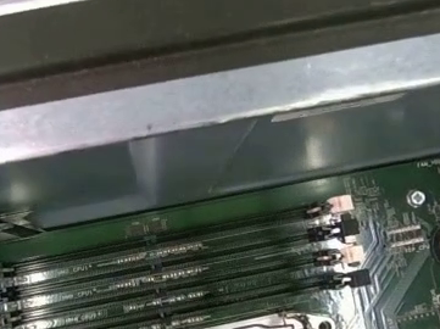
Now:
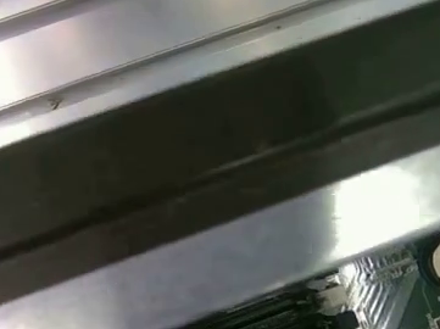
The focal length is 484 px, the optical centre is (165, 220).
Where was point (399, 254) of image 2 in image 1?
[414, 232]
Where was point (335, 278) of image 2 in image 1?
[355, 239]
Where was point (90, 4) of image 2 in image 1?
out of view
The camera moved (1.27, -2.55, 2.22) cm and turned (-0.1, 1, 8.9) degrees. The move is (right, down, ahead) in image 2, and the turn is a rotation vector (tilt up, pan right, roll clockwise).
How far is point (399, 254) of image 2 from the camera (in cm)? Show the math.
Match in image 1: (414, 232)
Lens distortion: small
Without the rotation = (414, 232) rotated by (0.1, -1, -8.9) degrees = (402, 193)
Disparity in y = 193 - 254 = -61 px
Pixels from centre = 193 - 220 = -27 px
Depth = (focal length × move down - pixels from centre × move ahead) / disparity = (484 × (-2.55) - (-27) × 2.22) / (-61) = (-1234.2 - (-59.94)) / (-61) = -1174.26 / (-61) = 19.3 cm
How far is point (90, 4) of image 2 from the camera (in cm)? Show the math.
Match in image 1: out of view, so can't triangulate
Depth by eye ≈ 22.4 cm
